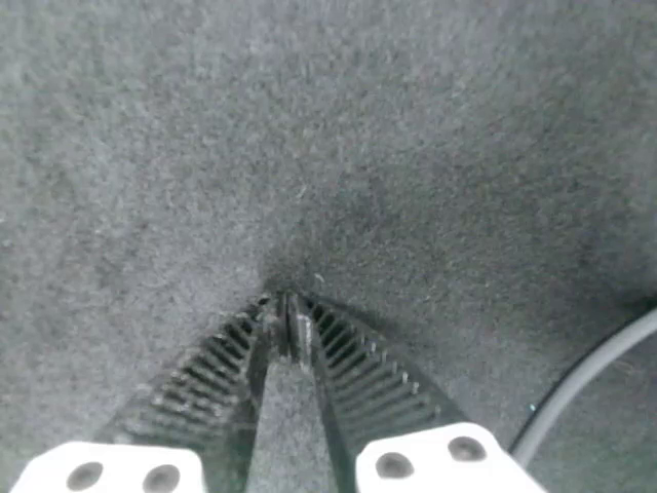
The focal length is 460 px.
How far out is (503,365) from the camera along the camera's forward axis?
0.140 meters

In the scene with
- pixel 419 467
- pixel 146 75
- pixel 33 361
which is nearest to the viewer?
pixel 419 467

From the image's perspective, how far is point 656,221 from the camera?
0.128 m

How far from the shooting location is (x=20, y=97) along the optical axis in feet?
0.393

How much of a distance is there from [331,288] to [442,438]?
6.4 centimetres

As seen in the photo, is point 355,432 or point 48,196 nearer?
point 355,432

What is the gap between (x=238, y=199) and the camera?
12.6cm

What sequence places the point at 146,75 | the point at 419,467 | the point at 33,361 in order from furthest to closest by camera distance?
1. the point at 33,361
2. the point at 146,75
3. the point at 419,467

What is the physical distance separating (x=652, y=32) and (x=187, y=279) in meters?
0.137

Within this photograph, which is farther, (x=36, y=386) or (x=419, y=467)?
(x=36, y=386)

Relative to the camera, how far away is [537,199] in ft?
0.416

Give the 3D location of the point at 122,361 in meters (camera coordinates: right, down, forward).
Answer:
(-0.060, 0.036, 0.140)

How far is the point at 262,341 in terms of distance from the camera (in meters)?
0.107

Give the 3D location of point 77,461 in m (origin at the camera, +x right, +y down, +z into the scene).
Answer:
(-0.036, 0.033, 0.069)

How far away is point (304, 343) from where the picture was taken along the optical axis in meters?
0.116

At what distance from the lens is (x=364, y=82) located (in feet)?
0.388

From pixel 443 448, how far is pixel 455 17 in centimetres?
9.7

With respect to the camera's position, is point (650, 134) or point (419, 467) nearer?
point (419, 467)

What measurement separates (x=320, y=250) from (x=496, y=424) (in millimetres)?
79

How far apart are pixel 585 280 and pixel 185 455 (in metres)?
0.116

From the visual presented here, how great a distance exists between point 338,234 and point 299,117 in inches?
1.30

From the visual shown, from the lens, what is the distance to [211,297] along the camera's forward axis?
134 mm

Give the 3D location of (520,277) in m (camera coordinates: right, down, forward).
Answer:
(0.056, 0.011, 0.133)
